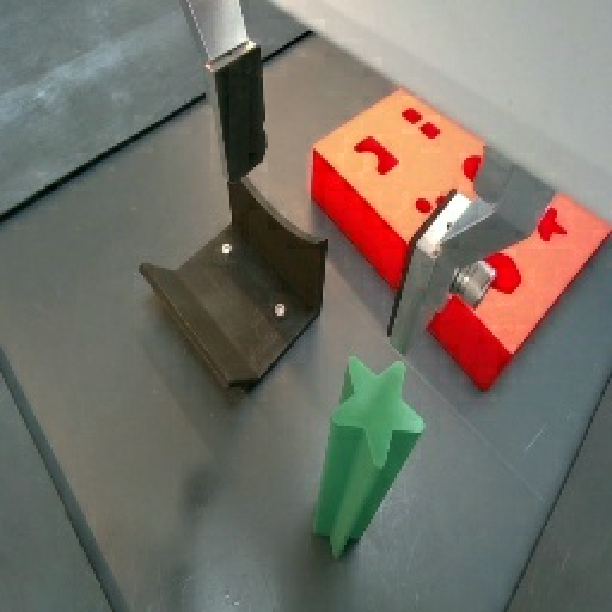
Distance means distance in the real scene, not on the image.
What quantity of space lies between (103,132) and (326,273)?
292 millimetres

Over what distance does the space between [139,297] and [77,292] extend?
6.0 centimetres

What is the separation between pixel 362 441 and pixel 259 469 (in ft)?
0.518

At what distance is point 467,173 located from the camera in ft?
1.251

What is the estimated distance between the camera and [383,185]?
0.348 metres

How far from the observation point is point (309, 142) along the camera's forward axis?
45.5 cm

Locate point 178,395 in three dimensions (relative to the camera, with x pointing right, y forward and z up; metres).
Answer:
(-0.100, 0.307, -0.056)

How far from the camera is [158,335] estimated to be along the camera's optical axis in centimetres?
33.1

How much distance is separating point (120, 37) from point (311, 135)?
0.243 m

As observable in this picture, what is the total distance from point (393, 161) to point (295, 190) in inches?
4.30

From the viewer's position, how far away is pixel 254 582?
0.250m

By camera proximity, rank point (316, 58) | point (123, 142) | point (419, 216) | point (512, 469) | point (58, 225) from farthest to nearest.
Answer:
point (316, 58)
point (123, 142)
point (58, 225)
point (419, 216)
point (512, 469)

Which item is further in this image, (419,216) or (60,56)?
(60,56)

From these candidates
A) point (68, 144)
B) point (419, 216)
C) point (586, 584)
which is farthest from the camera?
point (68, 144)

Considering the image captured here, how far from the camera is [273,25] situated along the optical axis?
1.760 ft

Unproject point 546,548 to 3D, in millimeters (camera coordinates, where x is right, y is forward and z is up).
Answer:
(167, 250, -123)

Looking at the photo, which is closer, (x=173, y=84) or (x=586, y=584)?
(x=586, y=584)

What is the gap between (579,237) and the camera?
32.4cm

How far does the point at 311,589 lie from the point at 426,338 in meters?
0.183

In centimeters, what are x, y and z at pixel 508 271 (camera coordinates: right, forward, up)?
(17.9, 31.7, 2.2)

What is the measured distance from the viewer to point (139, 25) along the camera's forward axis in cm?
44.9

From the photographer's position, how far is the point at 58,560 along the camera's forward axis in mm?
234

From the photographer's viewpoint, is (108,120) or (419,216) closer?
(419,216)
